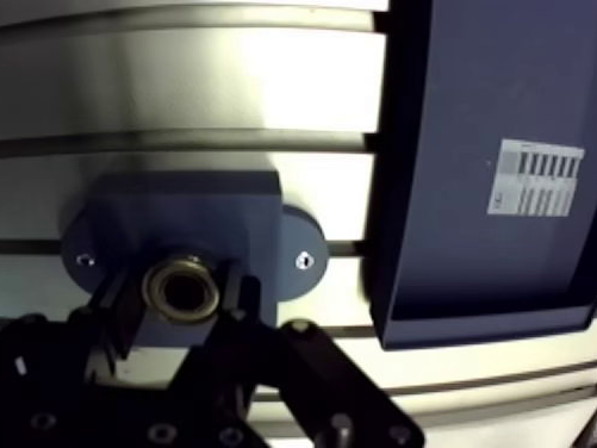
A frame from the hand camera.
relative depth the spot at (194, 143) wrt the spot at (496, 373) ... -7.9 centimetres
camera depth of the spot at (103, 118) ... 16.7 centimetres
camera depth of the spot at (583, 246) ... 21.3 centimetres
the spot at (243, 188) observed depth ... 16.7 centimetres
